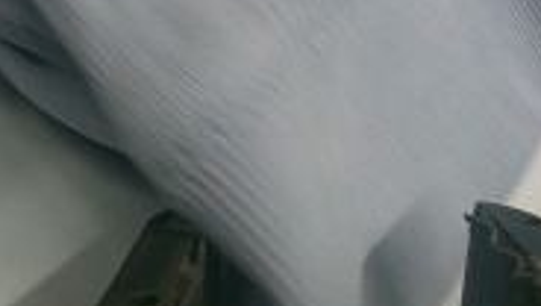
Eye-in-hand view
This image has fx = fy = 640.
From where the camera stands, is the spot at pixel <418, 107> or the spot at pixel <19, 269> closer?
=> spot at pixel <19, 269>
Can you tell how far the spot at pixel <386, 130> is from the camera? In mm, please.
=> 119
From where this photo was taken, how far away is the spot at pixel <119, 136>? In mm, please.
=> 89
How far back from the lens is the spot at pixel <410, 298>? In mm, please.
=> 108
Where along the depth axis is the spot at pixel <201, 289>, counting from the camera? In mm, please.
=> 81
